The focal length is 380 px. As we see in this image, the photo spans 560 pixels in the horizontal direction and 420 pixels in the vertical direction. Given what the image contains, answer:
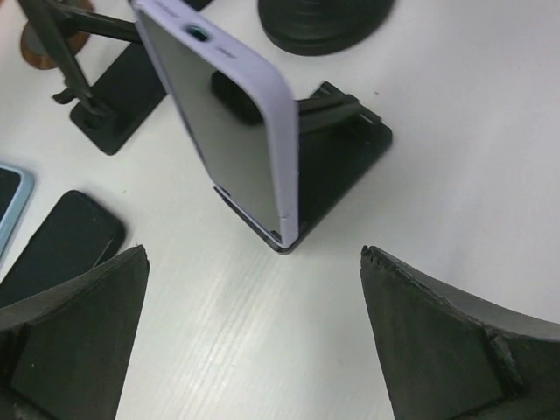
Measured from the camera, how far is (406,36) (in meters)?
0.285

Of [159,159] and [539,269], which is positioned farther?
[159,159]

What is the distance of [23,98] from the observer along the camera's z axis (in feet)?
1.227

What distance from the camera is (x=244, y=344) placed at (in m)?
0.250

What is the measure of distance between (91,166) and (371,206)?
0.792 feet

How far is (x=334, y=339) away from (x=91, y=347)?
0.171 metres

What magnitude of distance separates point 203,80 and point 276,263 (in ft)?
0.511

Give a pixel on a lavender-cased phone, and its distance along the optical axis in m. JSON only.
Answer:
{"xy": [238, 132], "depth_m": 0.142}

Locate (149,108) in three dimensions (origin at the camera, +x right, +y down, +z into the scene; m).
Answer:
(-0.114, -0.088, 0.322)

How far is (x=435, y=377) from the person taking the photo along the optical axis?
8.9cm

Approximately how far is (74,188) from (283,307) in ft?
0.704

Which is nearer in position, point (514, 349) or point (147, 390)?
point (514, 349)

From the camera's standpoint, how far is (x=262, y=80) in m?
0.109

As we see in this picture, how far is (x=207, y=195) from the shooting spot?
0.288 meters

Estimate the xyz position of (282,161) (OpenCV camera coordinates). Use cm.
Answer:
(0.1, -1.8, 13.8)

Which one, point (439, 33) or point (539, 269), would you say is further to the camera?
point (439, 33)

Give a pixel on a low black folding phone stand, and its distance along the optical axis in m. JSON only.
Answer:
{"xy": [344, 150], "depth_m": 0.262}

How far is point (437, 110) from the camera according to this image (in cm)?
26.3

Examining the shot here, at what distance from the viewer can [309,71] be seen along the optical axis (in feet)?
0.975
